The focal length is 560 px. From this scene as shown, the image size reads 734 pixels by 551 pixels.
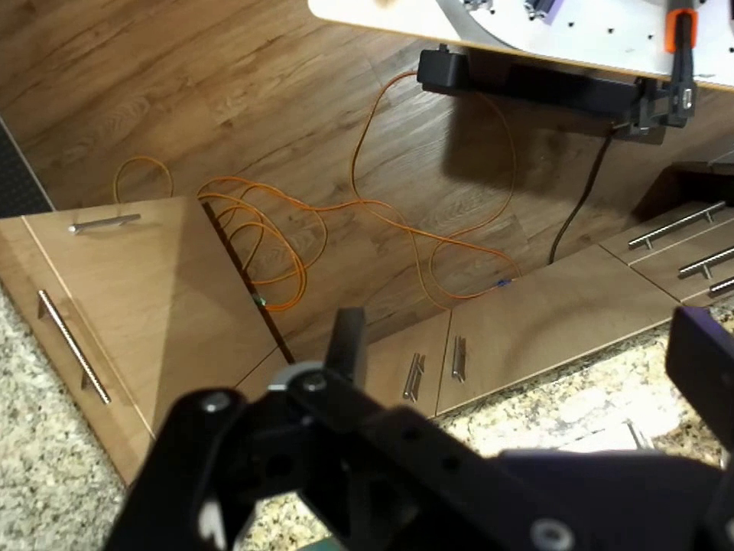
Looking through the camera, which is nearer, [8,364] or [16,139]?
[8,364]

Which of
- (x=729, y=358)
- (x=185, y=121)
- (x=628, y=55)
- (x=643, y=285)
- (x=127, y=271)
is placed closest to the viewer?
(x=729, y=358)

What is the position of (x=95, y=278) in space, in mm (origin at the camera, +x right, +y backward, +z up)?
(-485, -1055, -6)

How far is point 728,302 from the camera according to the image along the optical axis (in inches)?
26.23

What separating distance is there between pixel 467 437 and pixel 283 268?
40.62 inches

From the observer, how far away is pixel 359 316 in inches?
5.92

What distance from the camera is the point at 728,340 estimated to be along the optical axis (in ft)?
0.416

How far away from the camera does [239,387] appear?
1343 millimetres

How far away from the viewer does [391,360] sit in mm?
1319

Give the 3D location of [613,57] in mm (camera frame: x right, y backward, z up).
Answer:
(251, -552, 222)

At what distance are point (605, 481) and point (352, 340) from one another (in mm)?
67

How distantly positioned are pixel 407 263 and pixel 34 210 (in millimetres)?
1105

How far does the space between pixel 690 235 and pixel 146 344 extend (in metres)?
1.067

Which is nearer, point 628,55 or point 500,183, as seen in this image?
point 628,55

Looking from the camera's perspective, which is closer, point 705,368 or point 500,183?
point 705,368

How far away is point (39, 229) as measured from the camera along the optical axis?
991 mm

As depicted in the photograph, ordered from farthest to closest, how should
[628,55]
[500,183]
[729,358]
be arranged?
[500,183] → [628,55] → [729,358]

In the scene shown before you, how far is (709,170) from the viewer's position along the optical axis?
119.5 centimetres

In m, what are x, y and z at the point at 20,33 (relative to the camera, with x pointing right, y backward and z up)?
(-0.963, -1.663, 0.677)

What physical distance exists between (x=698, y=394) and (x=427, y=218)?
1.437 m

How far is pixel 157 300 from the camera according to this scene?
119.8cm

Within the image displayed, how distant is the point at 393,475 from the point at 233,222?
5.367ft

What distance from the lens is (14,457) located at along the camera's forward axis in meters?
0.875
